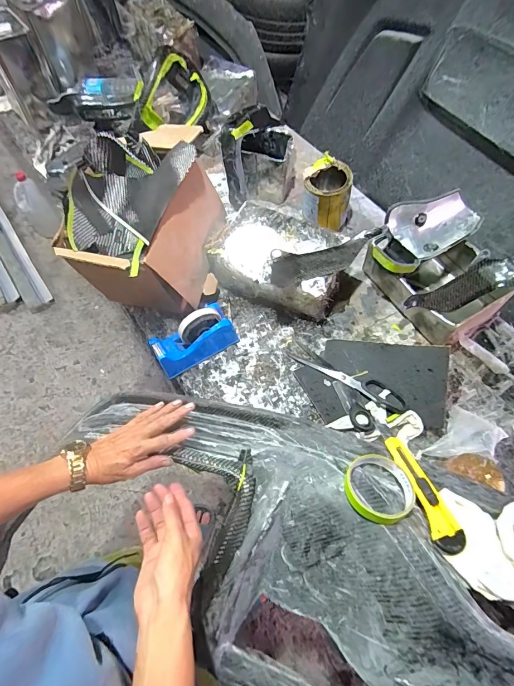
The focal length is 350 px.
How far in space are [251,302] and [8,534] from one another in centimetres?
56.9

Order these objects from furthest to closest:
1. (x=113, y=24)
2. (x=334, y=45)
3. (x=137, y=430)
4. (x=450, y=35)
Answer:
(x=334, y=45)
(x=113, y=24)
(x=450, y=35)
(x=137, y=430)

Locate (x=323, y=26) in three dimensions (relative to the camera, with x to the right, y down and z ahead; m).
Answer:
(0.253, -1.210, 1.331)

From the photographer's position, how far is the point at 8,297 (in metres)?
1.68

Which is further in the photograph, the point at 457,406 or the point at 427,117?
the point at 427,117

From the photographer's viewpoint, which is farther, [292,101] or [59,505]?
[292,101]

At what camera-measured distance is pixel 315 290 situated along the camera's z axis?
652mm

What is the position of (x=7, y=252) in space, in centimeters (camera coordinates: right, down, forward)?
(-127.7, -46.4, 178.2)

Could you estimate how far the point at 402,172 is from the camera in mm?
1408

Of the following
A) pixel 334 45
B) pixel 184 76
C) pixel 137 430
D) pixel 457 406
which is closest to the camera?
pixel 137 430

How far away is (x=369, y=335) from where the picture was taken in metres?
0.68

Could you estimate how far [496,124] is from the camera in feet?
3.52

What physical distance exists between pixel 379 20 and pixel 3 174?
2.26 m

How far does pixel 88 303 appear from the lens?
5.489ft

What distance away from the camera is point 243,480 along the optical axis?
48.0 centimetres

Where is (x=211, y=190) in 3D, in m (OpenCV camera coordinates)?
(-0.094, -0.315, 0.720)

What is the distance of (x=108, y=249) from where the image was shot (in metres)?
0.67

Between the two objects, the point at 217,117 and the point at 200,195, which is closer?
the point at 200,195

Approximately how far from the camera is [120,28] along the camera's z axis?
122.4 centimetres

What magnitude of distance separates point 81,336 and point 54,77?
964 mm

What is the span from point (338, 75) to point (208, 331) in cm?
137.7

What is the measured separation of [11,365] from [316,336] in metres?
1.48

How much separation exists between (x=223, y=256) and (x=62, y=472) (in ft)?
1.50
